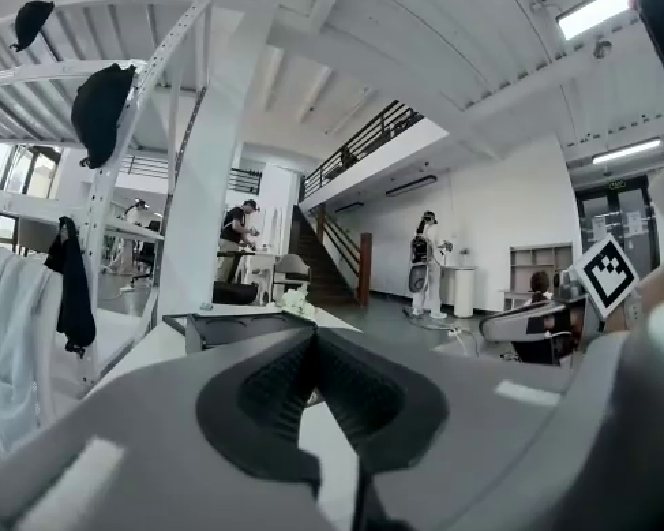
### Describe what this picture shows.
A wide-angle view past a gripper's dark jaws shows a bright, white-walled indoor space with a staircase, metal shelving, and several people in the background.

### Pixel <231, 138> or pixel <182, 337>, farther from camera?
pixel <231, 138>

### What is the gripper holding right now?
The gripper doesn't appear to be holding anything.

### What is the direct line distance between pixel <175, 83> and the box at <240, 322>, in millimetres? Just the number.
826

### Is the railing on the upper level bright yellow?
No, it's black.

